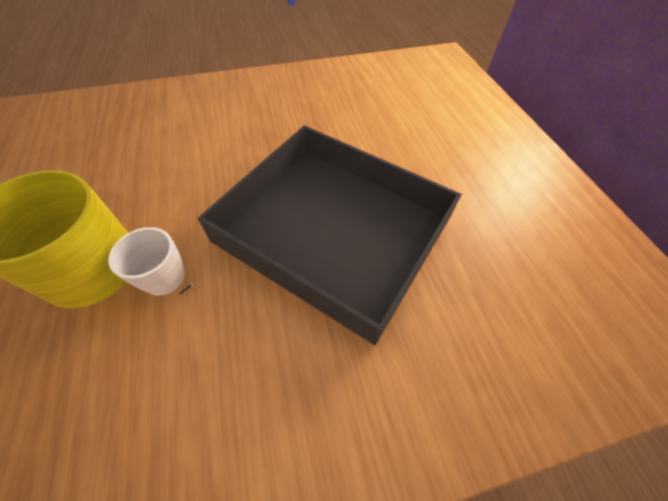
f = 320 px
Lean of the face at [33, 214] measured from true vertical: 1°
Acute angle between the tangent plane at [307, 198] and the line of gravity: 90°
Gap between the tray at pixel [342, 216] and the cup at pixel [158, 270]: 36 millimeters
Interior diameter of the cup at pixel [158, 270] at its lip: 56 millimeters
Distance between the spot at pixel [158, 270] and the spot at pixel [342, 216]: 222 millimeters
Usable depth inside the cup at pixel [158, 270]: 52 millimeters
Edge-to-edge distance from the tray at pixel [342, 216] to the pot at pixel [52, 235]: 82 millimeters
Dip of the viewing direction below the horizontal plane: 57°
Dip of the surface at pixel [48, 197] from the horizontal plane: 89°
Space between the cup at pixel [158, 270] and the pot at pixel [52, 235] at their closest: 6 millimeters
